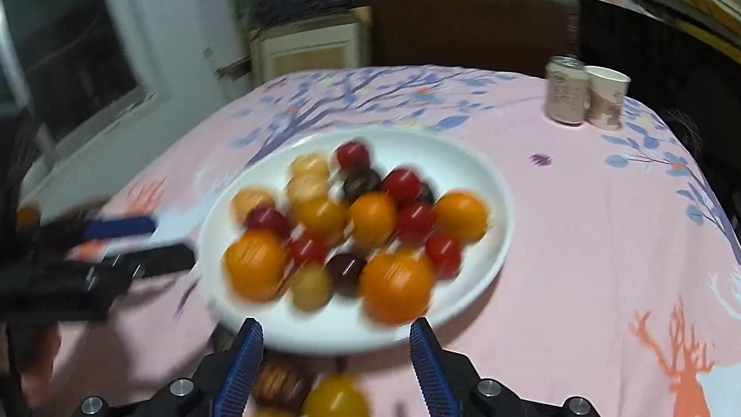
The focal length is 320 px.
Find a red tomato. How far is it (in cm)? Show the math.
Location: (442, 248)
Edge pixels: (443, 235), (443, 279)
Size in the image = 279 - 235 = 44 px
Real size ≈ 2.9 cm
Depth = focal length × real size / size in the image = 320 × 2.9 / 44 = 21.1 cm
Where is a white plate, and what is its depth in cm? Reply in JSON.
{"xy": [336, 329], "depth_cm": 20.5}
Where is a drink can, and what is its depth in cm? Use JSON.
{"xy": [567, 81], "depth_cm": 31.4}
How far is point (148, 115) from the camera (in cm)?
117.7
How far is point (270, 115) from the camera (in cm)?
52.8
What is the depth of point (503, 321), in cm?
19.0
